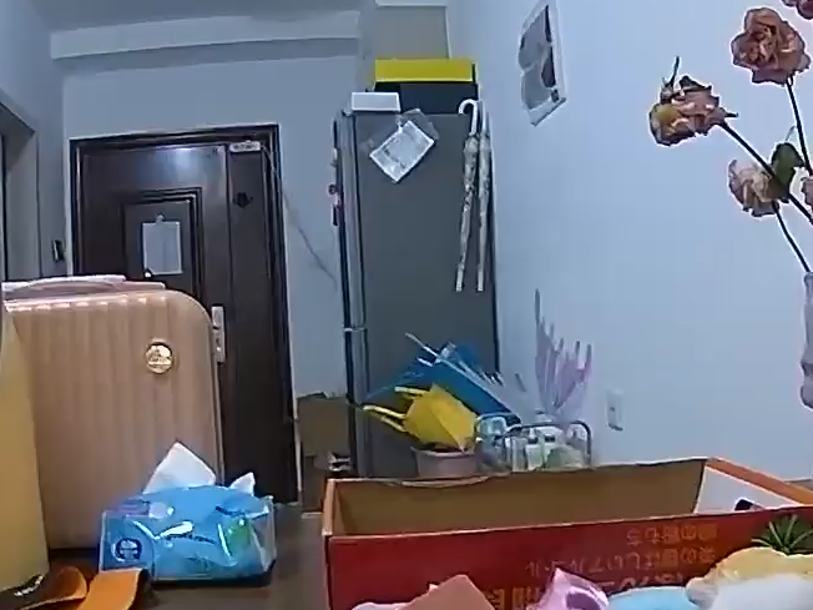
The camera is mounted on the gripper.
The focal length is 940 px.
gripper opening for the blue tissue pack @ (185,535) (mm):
77
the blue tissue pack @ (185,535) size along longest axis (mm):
136
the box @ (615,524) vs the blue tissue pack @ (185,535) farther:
blue tissue pack
